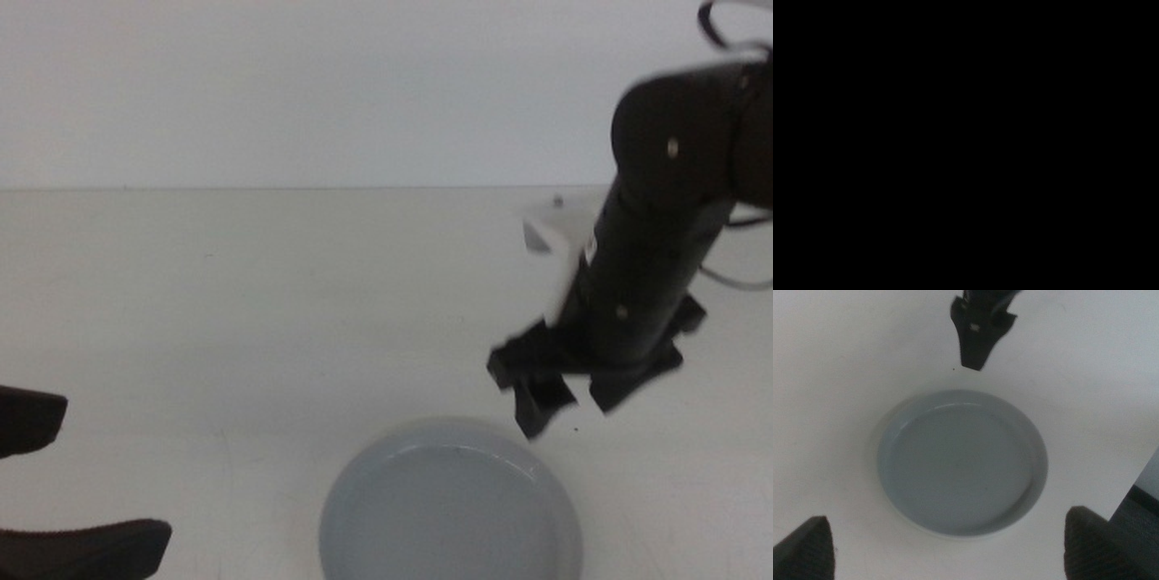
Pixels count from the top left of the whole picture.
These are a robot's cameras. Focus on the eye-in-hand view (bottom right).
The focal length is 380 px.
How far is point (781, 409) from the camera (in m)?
0.497
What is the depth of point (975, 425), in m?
0.475
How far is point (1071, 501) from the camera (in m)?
0.417
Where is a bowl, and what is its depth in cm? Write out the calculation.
Pixel: (962, 462)
Endpoints: (877, 463), (1046, 463)
Size in the image = 1046 - 877 = 169 px
Real size ≈ 18.8 cm
Depth = focal length · real size / size in the image = 380 · 18.8 / 169 = 42.3 cm
